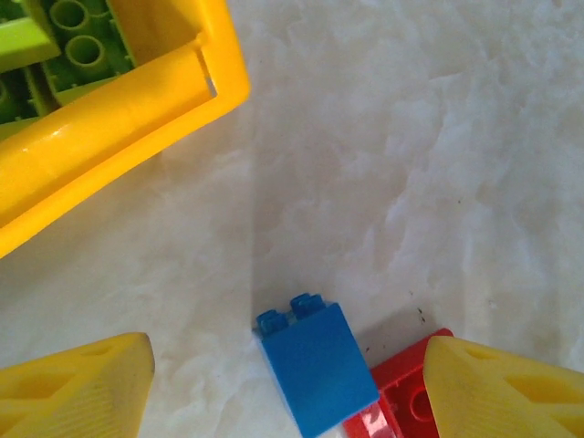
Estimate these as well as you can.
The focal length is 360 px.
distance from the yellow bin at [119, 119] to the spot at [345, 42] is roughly 127 mm
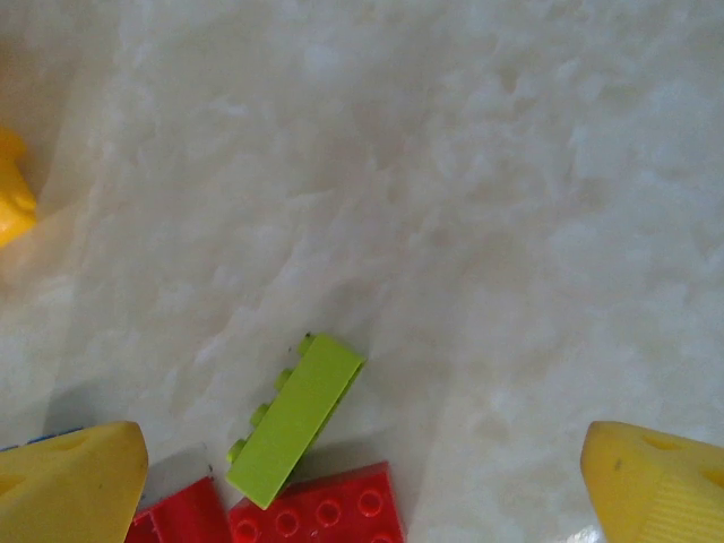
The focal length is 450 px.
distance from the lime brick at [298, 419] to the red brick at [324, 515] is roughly 38 mm
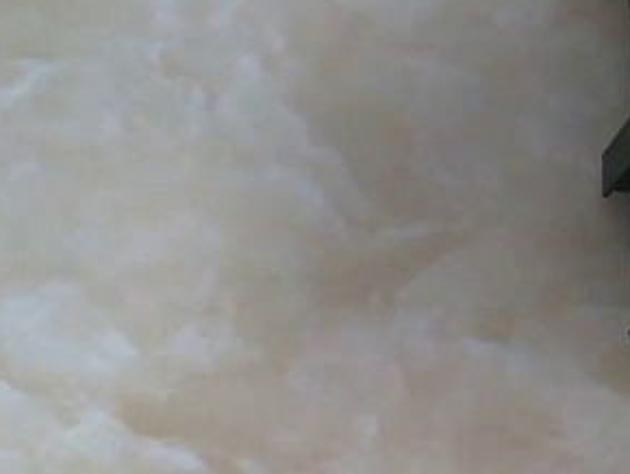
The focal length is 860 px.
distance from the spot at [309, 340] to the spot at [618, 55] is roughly 132 mm
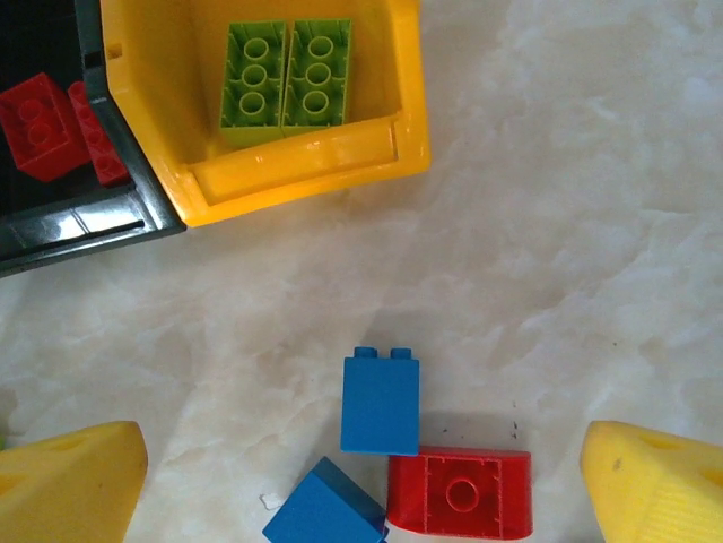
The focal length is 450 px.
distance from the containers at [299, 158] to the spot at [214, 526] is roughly 178 mm
